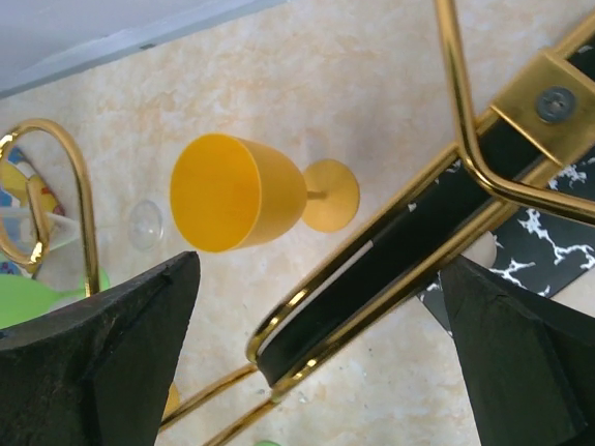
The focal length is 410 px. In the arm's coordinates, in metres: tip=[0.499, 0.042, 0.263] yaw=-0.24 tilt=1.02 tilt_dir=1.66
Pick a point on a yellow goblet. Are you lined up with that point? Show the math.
Yellow goblet: at (240, 192)
Spot straight below the gripper: (449, 240)
Gap right in the image ≈ -0.146 m
Gap up in the image ≈ 0.040 m
Image right, in the arm's axes = (cos(yaw), sin(yaw)) = (cos(-0.24), sin(-0.24)) = (0.971, -0.238)
Image up, in the arm's axes = (-sin(yaw), cos(yaw)) = (0.238, 0.971)
Move = gap right × image right + gap up × image up = -0.146 × (0.971, -0.238) + 0.040 × (0.238, 0.971) = (-0.132, 0.074) m
Goal = tip + move = (0.499, 0.042) + (-0.132, 0.074) = (0.367, 0.116) m
Distance to move = √((-0.132)² + 0.074²) = 0.151 m
Lined up (within 0.02 m)? 0.151 ≥ 0.02, so no
